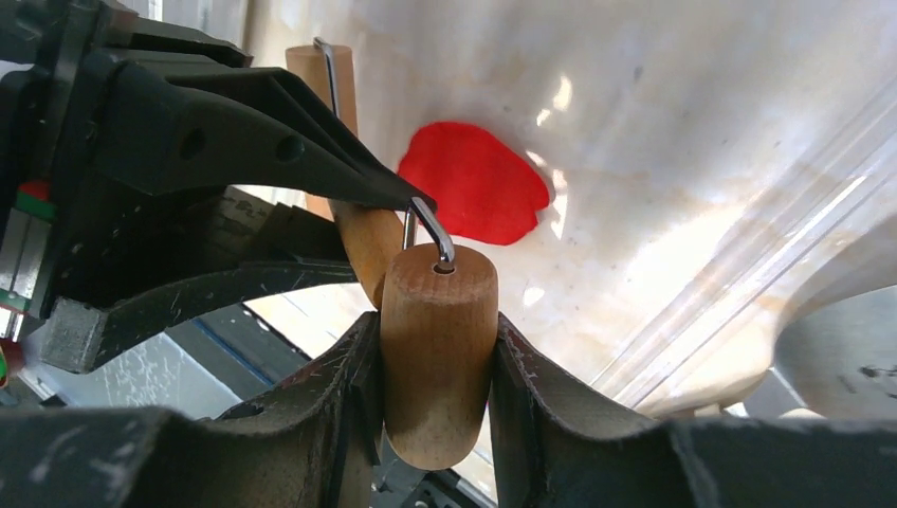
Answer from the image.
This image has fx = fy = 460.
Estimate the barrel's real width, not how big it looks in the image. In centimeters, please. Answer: 2.7 cm
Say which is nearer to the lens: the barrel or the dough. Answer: The barrel
